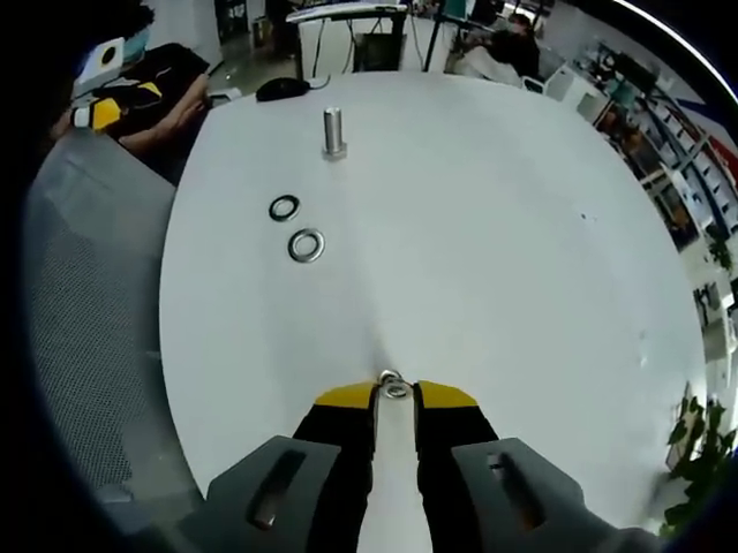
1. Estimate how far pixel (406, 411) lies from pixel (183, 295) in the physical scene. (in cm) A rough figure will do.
25
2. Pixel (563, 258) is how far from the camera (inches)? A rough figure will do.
10
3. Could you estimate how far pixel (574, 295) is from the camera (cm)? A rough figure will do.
24
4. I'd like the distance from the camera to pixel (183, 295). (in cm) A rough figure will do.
19
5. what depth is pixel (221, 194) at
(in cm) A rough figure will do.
25
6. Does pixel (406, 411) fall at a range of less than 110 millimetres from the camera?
no
